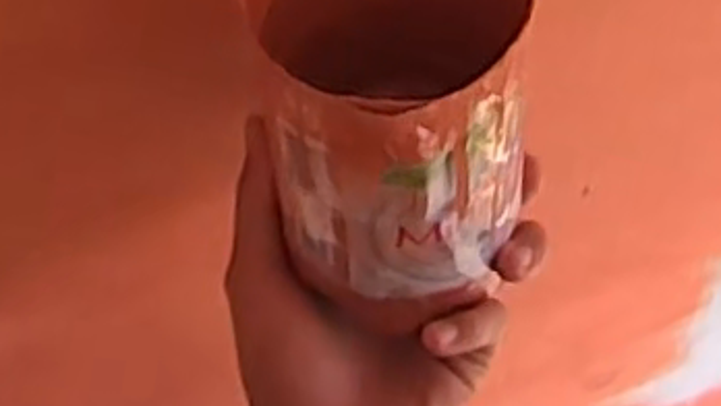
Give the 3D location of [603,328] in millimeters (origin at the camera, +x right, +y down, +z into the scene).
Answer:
(151, 78, 761)

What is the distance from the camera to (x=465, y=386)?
44.7 centimetres

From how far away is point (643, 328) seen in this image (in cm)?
77.8

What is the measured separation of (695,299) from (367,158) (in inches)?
18.56

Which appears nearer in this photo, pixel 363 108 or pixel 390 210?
pixel 363 108

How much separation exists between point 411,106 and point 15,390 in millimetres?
357

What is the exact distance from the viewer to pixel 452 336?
405 millimetres

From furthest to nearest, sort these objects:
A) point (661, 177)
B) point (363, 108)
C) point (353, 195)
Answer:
1. point (661, 177)
2. point (353, 195)
3. point (363, 108)

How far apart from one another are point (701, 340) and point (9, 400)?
446 millimetres

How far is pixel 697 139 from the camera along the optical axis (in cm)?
61.3

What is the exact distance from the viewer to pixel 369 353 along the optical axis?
0.439 m

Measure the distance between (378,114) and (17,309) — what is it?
0.291m

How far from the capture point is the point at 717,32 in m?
0.541

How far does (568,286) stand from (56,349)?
0.277 m

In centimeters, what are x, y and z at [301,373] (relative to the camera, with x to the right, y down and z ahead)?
(-2.1, 6.1, 44.0)

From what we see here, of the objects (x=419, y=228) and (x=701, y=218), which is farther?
(x=701, y=218)

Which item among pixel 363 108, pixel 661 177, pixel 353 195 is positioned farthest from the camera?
pixel 661 177

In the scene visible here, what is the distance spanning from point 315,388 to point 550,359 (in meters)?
0.368

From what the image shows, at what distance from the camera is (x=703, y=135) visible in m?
0.609

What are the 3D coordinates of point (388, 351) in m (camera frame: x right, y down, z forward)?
(0.010, 0.053, 0.439)

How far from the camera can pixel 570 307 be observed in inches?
28.08

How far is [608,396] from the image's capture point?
2.765ft
